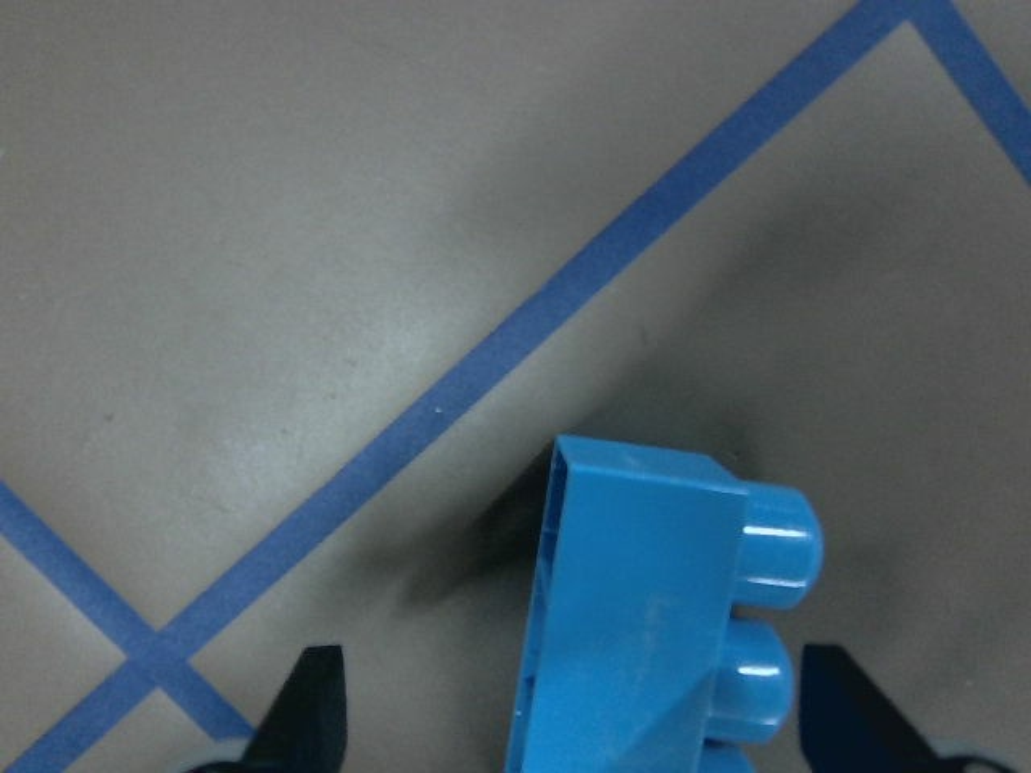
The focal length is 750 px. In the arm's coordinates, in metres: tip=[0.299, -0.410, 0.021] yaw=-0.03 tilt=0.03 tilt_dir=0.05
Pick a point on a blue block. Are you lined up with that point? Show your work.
Blue block: at (641, 677)
Where the gripper would land: (577, 657)
Error right in the image ≈ 0.013 m
Error up in the image ≈ -0.003 m
Image right, in the arm's axes = (cos(yaw), sin(yaw)) = (cos(-0.03), sin(-0.03)) = (1.000, -0.030)
Image up, in the arm's axes = (-sin(yaw), cos(yaw)) = (0.030, 1.000)
Move = error right * image right + error up * image up = 0.013 * (1.000, -0.030) + (-0.003) * (0.030, 1.000) = (0.013, -0.003) m
Target = tip + move = (0.299, -0.410) + (0.013, -0.003) = (0.312, -0.413) m
Distance to move = sqrt(0.013^2 + (-0.003)^2) = 0.013 m
Lined up (within 0.02 m)? 0.013 < 0.02, so yes
